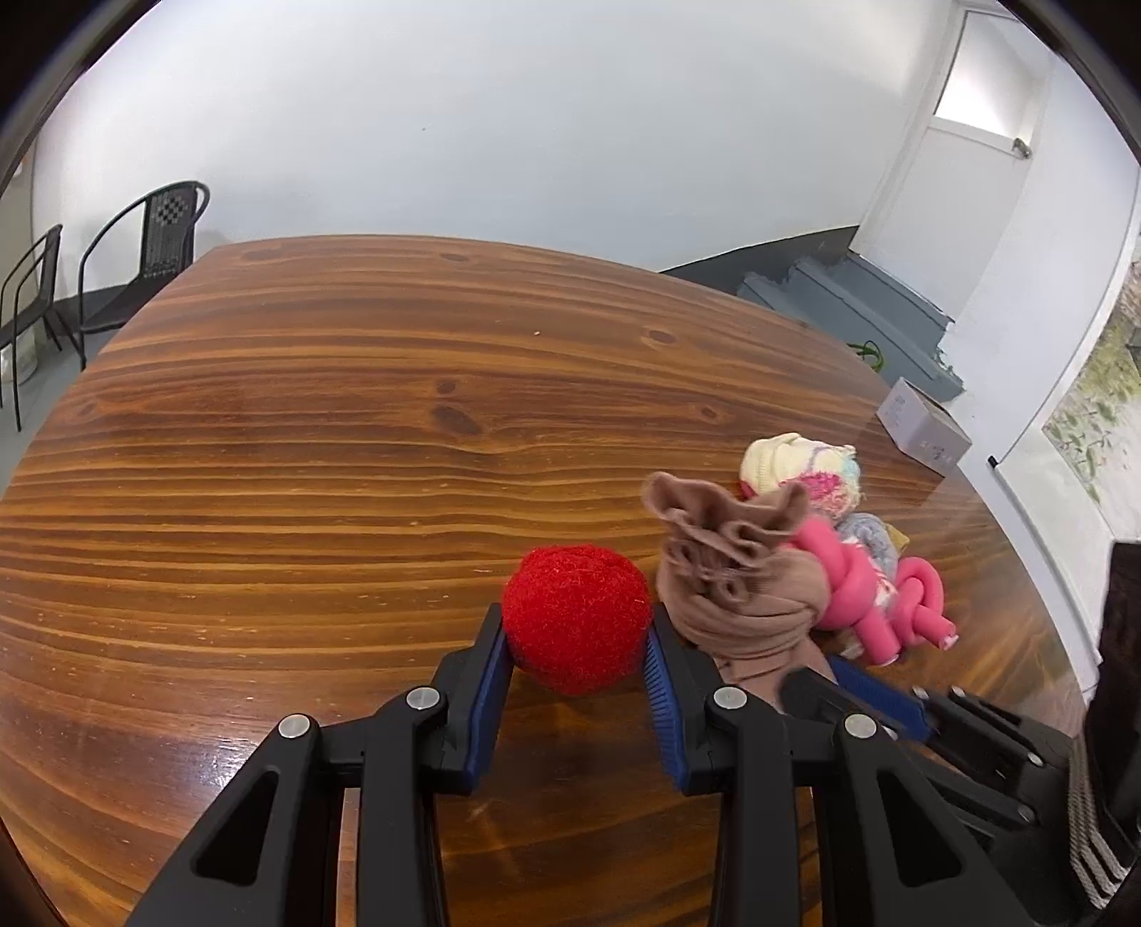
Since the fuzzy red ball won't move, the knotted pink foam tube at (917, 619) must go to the left in the image to meet it.
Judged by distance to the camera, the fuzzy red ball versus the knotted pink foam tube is closer.
